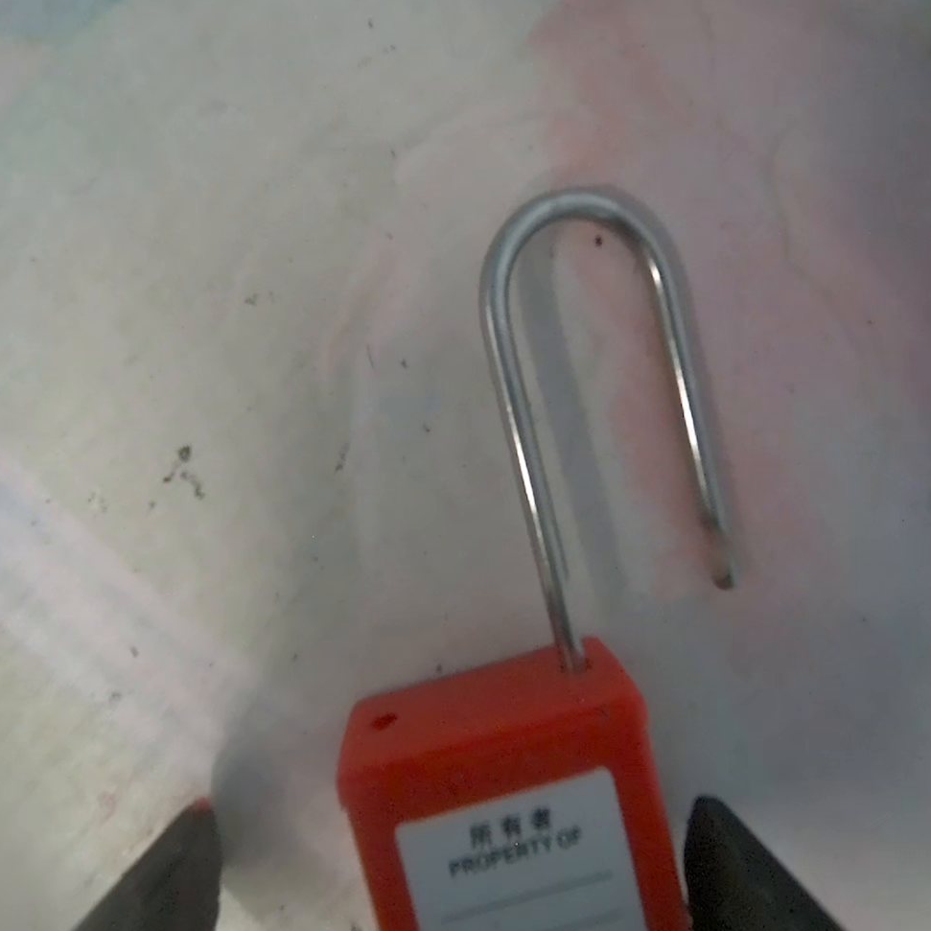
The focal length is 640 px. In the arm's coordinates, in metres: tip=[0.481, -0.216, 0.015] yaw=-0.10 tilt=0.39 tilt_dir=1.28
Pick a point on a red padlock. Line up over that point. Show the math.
Red padlock: pixel (500, 798)
Spot straight below the gripper: (440, 832)
Error right in the picture ≈ 0.006 m
Error up in the picture ≈ 0.014 m
Picture right, in the arm's axes = (cos(yaw), sin(yaw)) = (cos(-0.10), sin(-0.10)) = (0.995, -0.100)
Picture up, in the arm's axes = (-sin(yaw), cos(yaw)) = (0.100, 0.995)
Move = error right · picture right + error up · picture up = 0.006 · (0.995, -0.100) + 0.014 · (0.100, 0.995) = (0.007, 0.013) m
Target = tip + move = (0.481, -0.216) + (0.007, 0.013) = (0.488, -0.203) m
Distance to move = √(0.007² + 0.013²) = 0.015 m
Lined up already (within 0.02 m)? 0.015 < 0.02, so yes
